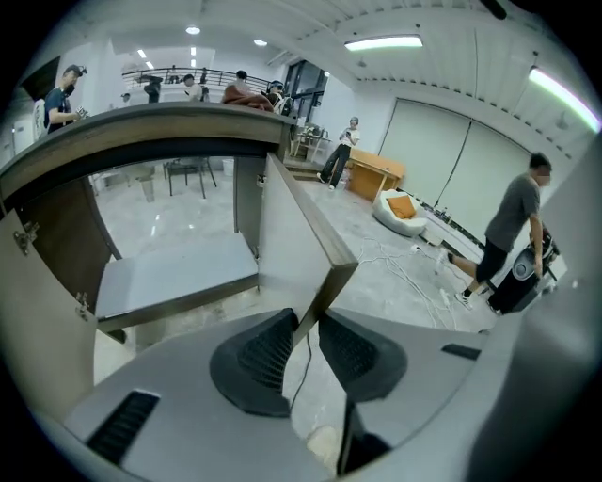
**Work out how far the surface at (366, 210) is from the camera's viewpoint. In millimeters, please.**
2330 millimeters

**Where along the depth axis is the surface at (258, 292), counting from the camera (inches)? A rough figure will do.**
28 inches

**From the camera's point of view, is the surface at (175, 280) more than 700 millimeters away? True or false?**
false

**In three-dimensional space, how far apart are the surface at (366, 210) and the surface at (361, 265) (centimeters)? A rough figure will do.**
152 centimeters

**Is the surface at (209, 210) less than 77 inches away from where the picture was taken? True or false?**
true

